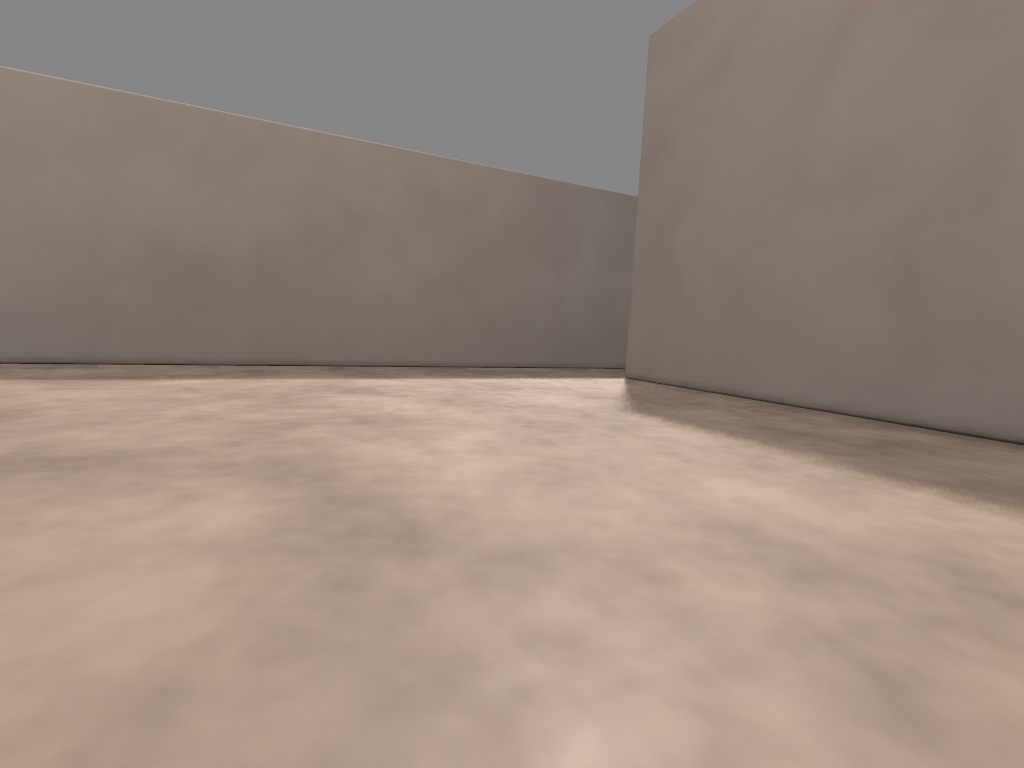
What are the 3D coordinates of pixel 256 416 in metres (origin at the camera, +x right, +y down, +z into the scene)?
(-0.524, 0.067, 0.995)

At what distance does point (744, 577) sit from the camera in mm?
412

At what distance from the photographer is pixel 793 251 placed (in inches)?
59.87

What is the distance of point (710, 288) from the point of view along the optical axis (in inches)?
71.36

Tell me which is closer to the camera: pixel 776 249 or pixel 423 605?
pixel 423 605

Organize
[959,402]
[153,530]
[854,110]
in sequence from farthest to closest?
1. [854,110]
2. [959,402]
3. [153,530]

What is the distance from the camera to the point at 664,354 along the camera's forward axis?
2030 millimetres

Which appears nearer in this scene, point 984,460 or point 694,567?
point 694,567

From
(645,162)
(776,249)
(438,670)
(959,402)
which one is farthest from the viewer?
(645,162)

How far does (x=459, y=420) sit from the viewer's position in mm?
1051

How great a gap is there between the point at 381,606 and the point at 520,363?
2.266 m

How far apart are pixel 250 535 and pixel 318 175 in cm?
200.3

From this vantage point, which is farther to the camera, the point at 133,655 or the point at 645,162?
the point at 645,162

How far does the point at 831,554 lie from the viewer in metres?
0.465

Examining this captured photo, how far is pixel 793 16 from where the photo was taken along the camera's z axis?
4.971ft

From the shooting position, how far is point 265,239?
2.009 meters

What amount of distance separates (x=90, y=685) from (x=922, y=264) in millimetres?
1646

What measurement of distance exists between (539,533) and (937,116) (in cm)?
147.4

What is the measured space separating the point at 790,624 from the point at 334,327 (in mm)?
2115

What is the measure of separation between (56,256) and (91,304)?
0.188m

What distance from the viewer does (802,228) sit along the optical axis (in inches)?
58.82

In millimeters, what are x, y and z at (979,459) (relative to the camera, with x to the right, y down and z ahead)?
(871, 141, 904)

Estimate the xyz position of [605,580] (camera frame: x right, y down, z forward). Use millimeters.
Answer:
(76, 161, 396)
